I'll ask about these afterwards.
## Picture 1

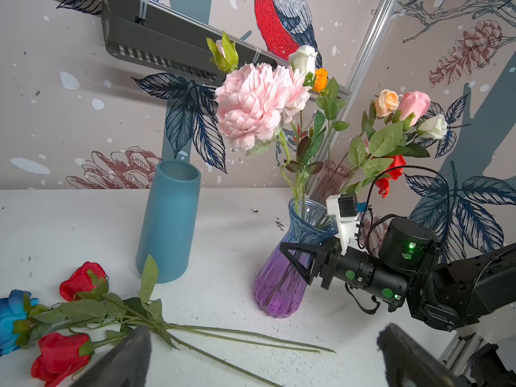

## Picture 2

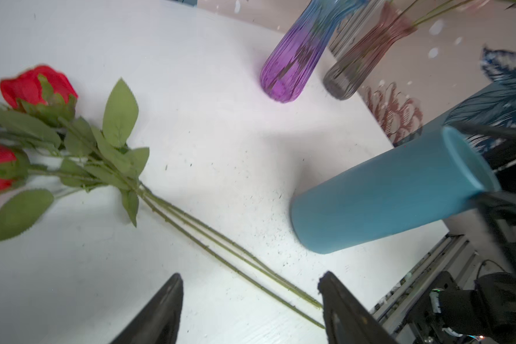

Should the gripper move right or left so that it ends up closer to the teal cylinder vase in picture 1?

left

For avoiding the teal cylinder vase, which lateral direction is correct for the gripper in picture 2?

left

